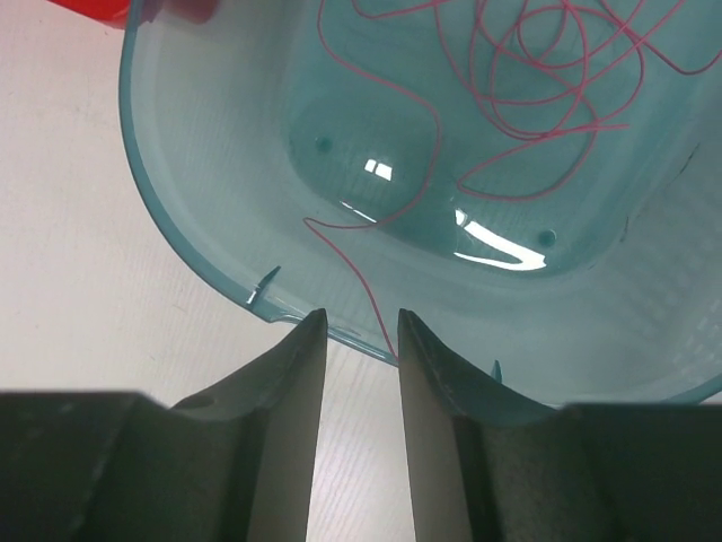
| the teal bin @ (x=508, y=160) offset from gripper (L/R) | right by 8 centimeters |
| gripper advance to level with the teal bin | 11 centimeters |
